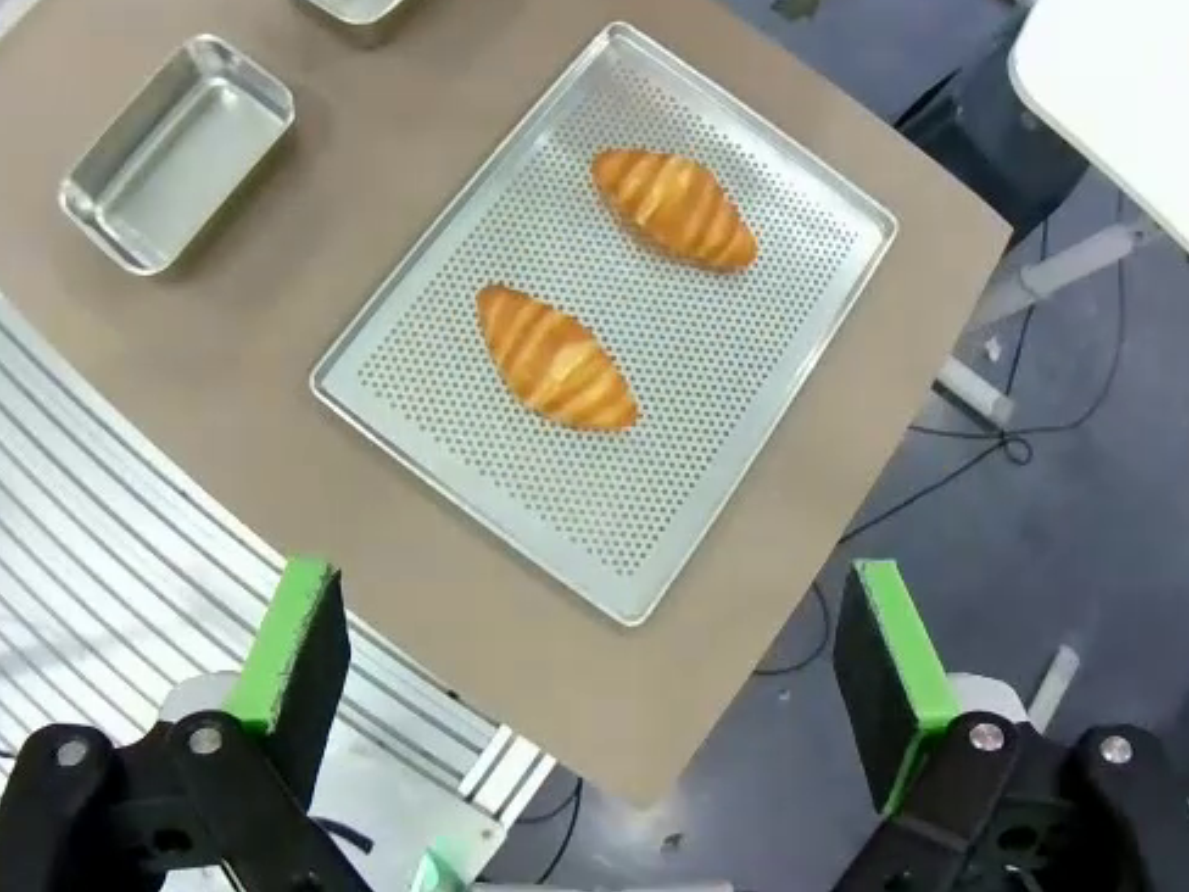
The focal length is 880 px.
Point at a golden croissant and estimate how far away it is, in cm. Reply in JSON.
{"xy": [551, 359], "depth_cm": 62.2}
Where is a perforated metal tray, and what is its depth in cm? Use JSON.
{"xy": [610, 515], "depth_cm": 64.9}
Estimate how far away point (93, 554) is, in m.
0.716
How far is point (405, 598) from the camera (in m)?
0.617
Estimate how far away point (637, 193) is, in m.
0.675
